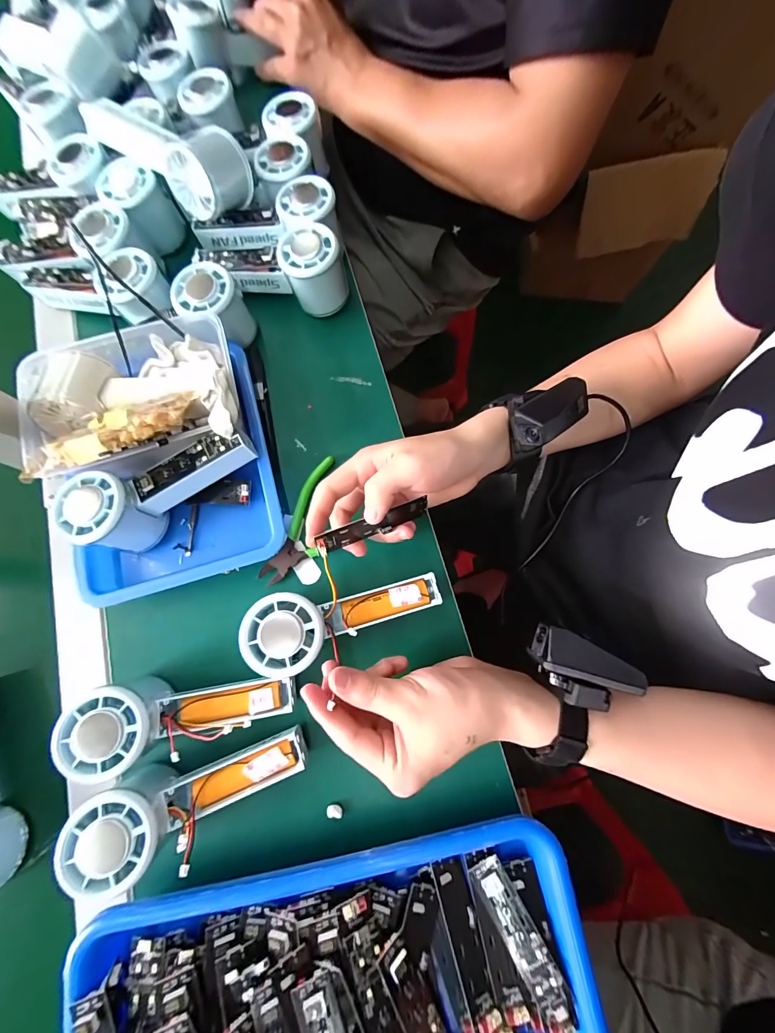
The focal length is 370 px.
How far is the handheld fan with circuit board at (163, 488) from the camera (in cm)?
30.1
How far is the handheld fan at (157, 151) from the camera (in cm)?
35.0
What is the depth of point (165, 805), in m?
0.241
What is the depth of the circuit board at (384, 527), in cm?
27.8
